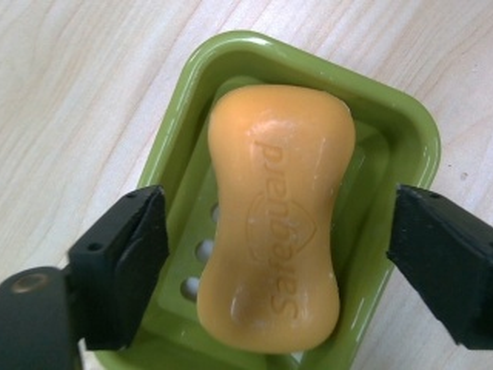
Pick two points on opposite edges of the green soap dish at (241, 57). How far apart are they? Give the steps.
True size ≈ 9.0 cm
Edges: (138, 182), (386, 280)
Size in pixels = √((386 − 138)² + (280 − 182)²) = 267 px
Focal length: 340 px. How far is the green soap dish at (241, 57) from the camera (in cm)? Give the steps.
Distance from the camera = focal length × true size / size in pixels = 340 × 9.0 / 267 = 11.5 cm
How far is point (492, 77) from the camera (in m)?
0.144
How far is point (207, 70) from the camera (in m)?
0.113
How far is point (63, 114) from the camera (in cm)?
14.7
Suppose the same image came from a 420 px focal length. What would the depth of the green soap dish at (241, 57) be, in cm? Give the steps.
Distance from the camera = focal length × true size / size in pixels = 420 × 9.0 / 267 = 14.2 cm
